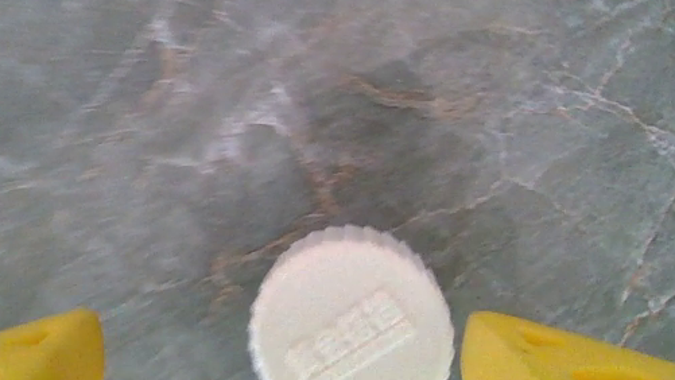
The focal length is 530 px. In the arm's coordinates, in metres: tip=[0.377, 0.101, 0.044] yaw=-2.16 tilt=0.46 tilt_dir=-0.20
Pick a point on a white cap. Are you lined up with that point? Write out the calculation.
White cap: pixel (352, 352)
Where the gripper would land: (296, 310)
Error right in the image ≈ 0.011 m
Error up in the image ≈ -0.008 m
Image right, in the arm's axes = (cos(yaw), sin(yaw)) = (cos(-2.16), sin(-2.16)) = (-0.556, -0.831)
Image up, in the arm's axes = (-sin(yaw), cos(yaw)) = (0.831, -0.556)
Move = error right · image right + error up · image up = 0.011 · (-0.556, -0.831) + (-0.008) · (0.831, -0.556) = (-0.013, -0.005) m
New position = tip + move = (0.377, 0.101) + (-0.013, -0.005) = (0.364, 0.096) m
Length of the move = √((-0.013)² + (-0.005)²) = 0.014 m
Lined up (within 0.02 m)? 0.014 < 0.02, so yes
